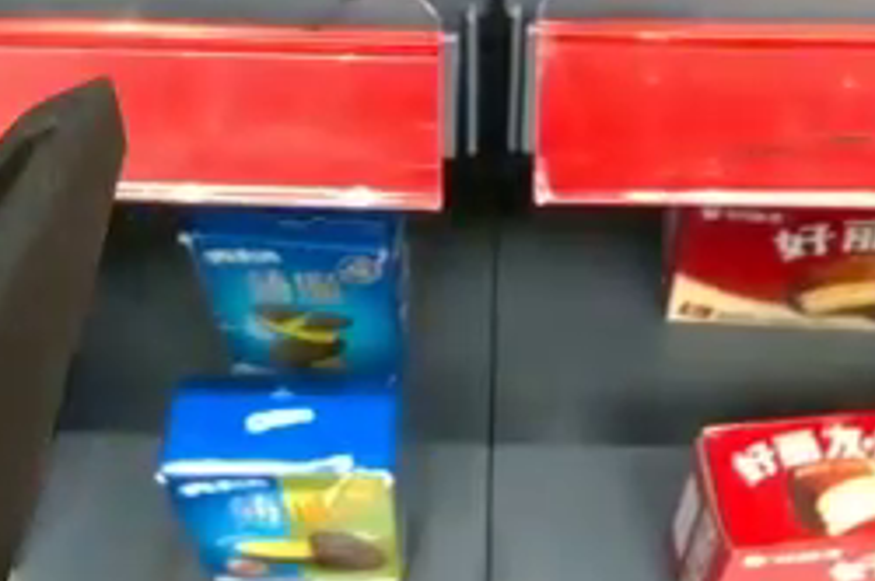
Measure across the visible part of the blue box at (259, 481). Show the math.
True span ≈ 10.1 cm
Opposite edges: (162, 481), (393, 481)
Span in the image = 393 − 162 = 231 px
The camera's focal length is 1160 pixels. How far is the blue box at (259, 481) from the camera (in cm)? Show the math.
Depth = focal length × true span / span in the image = 1160 × 10.1 / 231 = 50.7 cm
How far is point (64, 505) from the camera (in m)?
0.61
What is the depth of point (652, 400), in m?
0.65
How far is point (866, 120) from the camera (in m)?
0.25
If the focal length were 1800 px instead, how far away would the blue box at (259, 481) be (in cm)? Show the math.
Depth = focal length × true span / span in the image = 1800 × 10.1 / 231 = 78.7 cm
